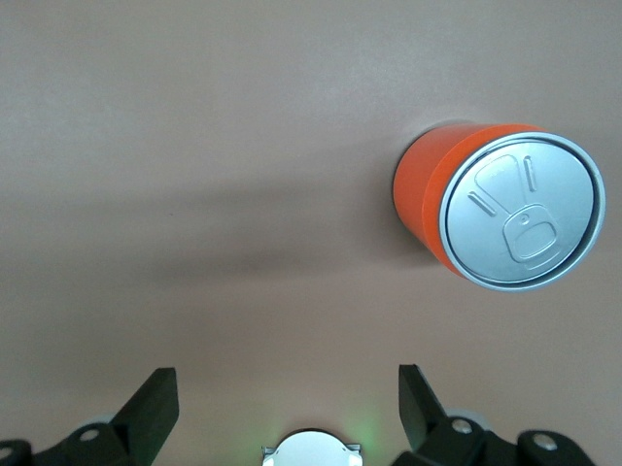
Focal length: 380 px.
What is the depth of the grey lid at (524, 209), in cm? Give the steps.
Actual span ≈ 16.2 cm
Endpoints: (449, 256), (595, 165)
Apparent span = √((595 - 449)² + (256 - 165)²) = 172 px
Distance from the camera = focal length × actual span / apparent span = 380 × 16.2 / 172 = 35.8 cm
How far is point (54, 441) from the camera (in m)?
0.716
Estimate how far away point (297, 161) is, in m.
0.564
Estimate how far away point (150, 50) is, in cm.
52.3
